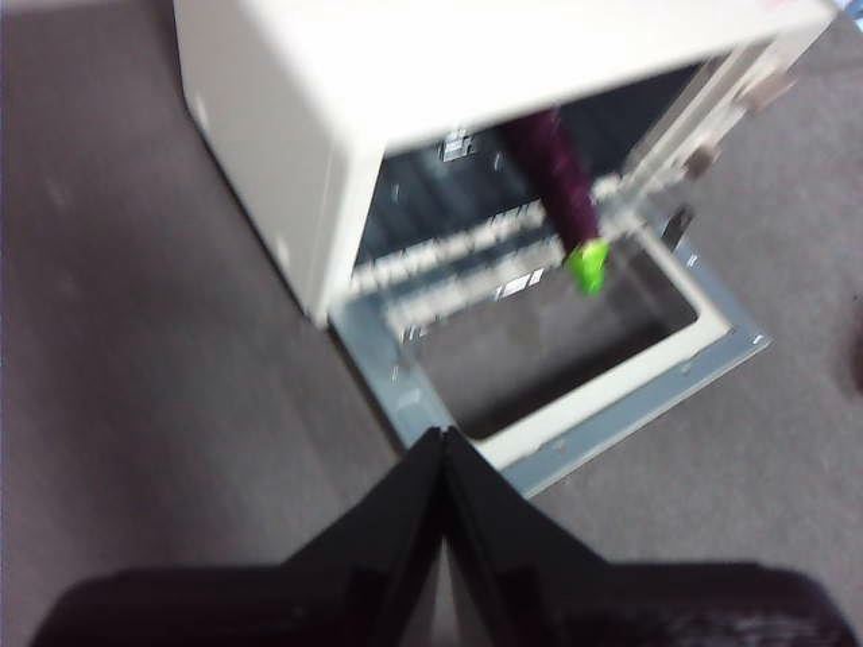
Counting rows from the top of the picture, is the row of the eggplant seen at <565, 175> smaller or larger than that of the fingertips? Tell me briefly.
The row number is smaller for the eggplant seen at <565, 175>.
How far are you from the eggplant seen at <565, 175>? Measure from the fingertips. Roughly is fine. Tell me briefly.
From the fingertips, the distance to the eggplant seen at <565, 175> comes to 12 in.
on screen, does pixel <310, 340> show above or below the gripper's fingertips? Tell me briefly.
Pixel <310, 340> appears above the gripper's fingertips in the photo.
